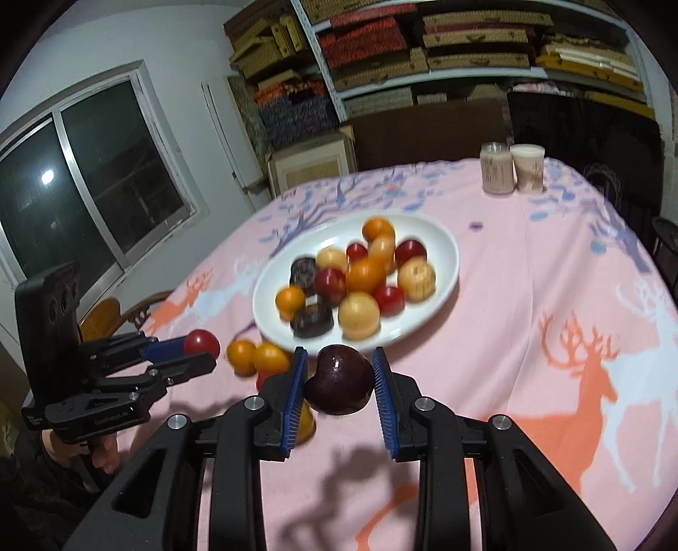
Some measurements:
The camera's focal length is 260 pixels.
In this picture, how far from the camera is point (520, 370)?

It's about 16.6 centimetres away.

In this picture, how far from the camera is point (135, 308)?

It's about 75.4 centimetres away.

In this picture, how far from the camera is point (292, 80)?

It's about 136.4 centimetres away.

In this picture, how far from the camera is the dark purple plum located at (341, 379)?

It's about 10.7 centimetres away.

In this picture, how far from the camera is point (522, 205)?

It's about 35.3 centimetres away.

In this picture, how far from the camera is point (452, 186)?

It's about 47.5 centimetres away.

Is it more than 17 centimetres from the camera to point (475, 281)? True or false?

True.

